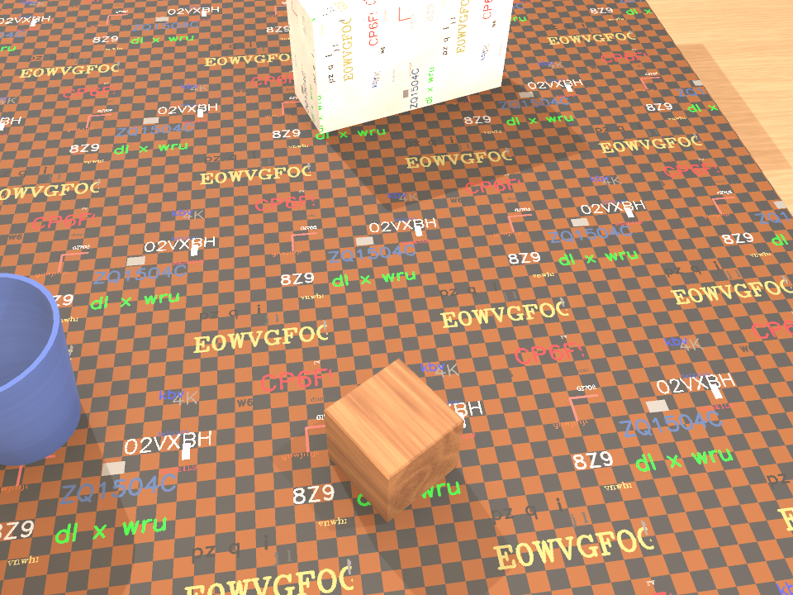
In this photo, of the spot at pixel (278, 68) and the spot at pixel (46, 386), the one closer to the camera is the spot at pixel (46, 386).
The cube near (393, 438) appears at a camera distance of 39.3 centimeters.
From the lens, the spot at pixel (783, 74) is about 211.3 centimeters away.
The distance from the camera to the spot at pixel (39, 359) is 38.4 centimeters.
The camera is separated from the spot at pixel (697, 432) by 45.9 centimeters.
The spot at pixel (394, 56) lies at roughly 61.2 centimeters from the camera.
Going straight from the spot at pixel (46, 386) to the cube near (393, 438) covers 18.3 centimeters.
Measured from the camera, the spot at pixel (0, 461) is 43.1 centimeters away.
